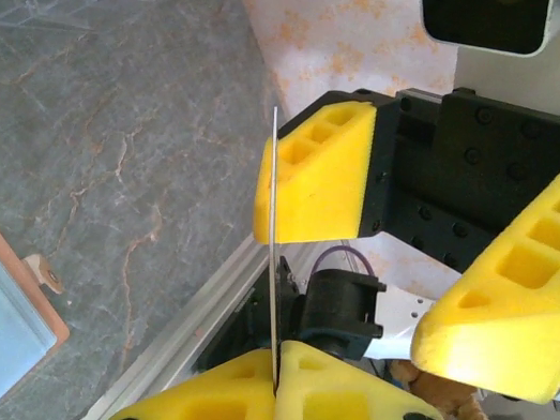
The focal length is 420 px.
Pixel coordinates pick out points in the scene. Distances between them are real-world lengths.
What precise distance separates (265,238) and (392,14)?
54.6cm

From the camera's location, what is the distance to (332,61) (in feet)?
2.10

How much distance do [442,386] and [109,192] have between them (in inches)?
28.25

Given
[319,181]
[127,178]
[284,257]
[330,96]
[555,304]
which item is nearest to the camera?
[555,304]

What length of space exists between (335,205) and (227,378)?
96 mm

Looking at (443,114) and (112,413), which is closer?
(443,114)

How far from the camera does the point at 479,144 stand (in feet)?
0.49

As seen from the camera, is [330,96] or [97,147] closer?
[330,96]

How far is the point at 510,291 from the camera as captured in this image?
92 mm

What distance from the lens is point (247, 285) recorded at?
497 millimetres

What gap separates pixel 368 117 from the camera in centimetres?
15.2

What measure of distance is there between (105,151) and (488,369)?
0.34 meters

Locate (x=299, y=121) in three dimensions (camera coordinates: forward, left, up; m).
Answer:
(0.160, -0.007, 0.033)

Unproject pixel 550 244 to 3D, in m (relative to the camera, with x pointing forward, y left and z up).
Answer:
(0.103, -0.067, -0.009)

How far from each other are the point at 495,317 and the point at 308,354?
0.04 metres

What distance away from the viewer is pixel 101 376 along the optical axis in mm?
320

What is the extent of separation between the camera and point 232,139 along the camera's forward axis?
1.699ft

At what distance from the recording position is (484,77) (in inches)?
5.98

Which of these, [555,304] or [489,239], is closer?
[555,304]

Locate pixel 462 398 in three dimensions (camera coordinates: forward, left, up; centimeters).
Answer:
(78.7, -34.2, -35.3)

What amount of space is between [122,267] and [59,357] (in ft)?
0.27

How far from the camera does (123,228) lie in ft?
1.18

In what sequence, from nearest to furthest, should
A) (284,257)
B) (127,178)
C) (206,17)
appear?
1. (127,178)
2. (206,17)
3. (284,257)
